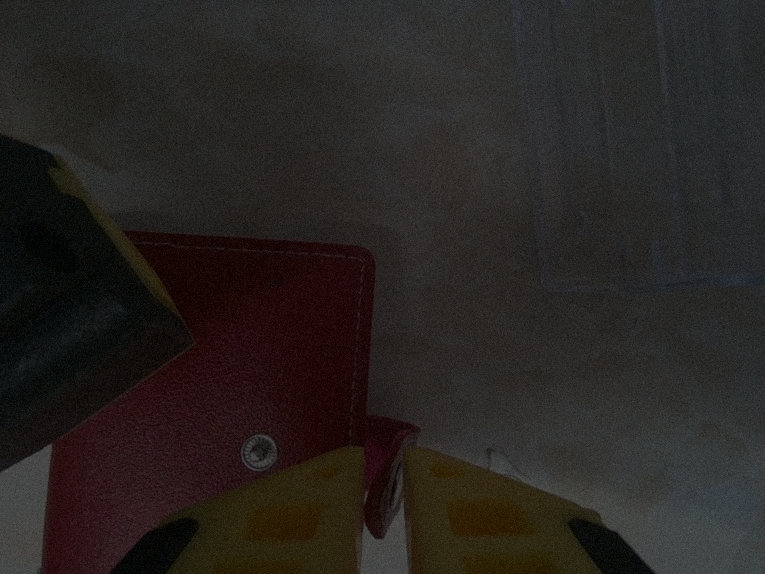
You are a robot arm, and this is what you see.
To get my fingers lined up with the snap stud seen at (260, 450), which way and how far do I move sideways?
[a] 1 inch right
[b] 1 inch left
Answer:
b
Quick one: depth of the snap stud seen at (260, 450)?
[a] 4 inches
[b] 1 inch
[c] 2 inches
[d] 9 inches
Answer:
a
